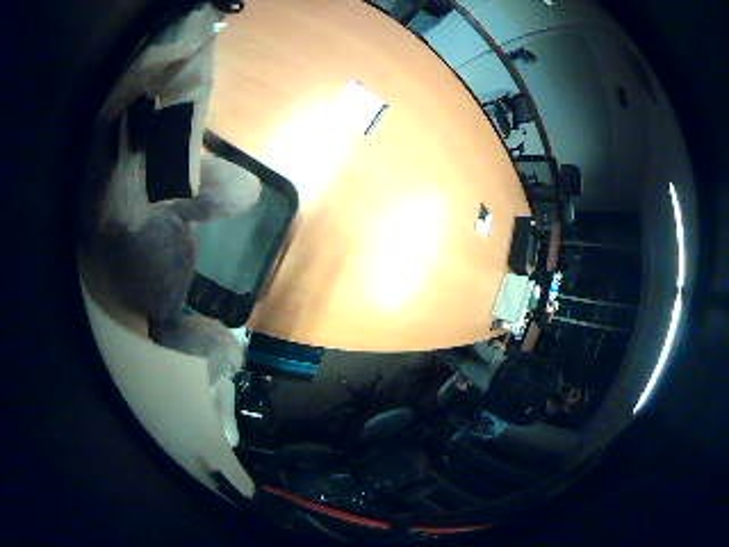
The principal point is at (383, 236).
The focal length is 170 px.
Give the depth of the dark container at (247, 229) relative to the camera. 0.329 m.
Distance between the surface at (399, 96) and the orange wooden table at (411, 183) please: 0.343 m.
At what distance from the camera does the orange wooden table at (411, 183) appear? 0.569 m.
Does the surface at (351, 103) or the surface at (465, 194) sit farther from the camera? The surface at (465, 194).
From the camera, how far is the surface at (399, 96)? 0.530 m.
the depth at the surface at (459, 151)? 0.710 m.
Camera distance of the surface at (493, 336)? 1.113 m.
